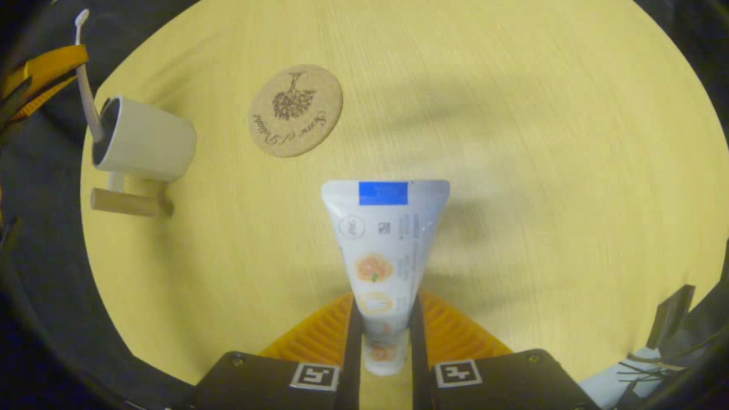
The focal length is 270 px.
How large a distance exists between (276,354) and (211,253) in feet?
0.584

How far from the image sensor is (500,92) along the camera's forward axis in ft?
0.559

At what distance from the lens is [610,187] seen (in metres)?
0.143

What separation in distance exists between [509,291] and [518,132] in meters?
0.127

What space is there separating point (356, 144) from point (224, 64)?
20.8 cm

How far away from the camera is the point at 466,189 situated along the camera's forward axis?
17.5 centimetres

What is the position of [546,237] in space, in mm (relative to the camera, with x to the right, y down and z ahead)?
(125, 25, 158)

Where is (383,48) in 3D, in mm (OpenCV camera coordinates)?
(15, -149, 196)

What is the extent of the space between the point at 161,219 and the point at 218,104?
0.519 ft

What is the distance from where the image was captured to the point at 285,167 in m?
0.210

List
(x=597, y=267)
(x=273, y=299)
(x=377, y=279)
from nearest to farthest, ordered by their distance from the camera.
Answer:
(x=377, y=279) → (x=597, y=267) → (x=273, y=299)

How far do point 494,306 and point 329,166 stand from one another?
16.6cm

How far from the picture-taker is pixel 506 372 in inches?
2.48

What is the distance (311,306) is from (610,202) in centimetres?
24.8

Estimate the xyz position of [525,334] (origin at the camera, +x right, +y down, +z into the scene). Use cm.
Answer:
(11.9, 11.0, 15.7)

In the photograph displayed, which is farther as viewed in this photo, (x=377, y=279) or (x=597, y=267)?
(x=597, y=267)

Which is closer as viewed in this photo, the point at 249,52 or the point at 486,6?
the point at 486,6

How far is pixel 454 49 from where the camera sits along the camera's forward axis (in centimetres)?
18.1

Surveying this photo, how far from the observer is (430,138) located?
0.600ft

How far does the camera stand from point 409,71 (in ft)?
0.621

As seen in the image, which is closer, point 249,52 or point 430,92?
point 430,92

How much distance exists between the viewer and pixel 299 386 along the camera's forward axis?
0.210ft

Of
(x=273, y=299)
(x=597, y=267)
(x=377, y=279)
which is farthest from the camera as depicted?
(x=273, y=299)
